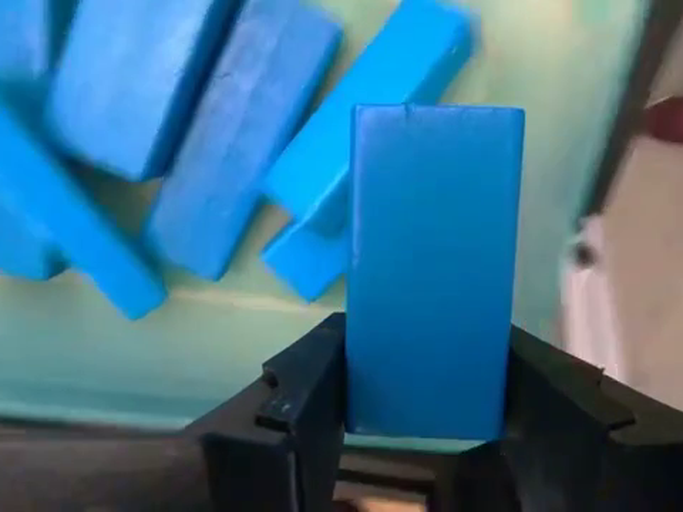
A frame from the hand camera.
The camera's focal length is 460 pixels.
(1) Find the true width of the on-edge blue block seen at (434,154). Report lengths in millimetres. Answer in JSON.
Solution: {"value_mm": 29}
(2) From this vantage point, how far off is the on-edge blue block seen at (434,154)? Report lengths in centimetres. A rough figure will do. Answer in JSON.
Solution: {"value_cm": 8}
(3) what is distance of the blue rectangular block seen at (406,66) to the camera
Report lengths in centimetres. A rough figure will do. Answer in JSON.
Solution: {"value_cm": 14}
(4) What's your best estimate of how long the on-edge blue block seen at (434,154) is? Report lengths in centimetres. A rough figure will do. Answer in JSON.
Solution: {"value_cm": 6}
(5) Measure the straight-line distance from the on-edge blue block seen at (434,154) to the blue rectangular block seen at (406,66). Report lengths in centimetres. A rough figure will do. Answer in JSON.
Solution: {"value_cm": 7}
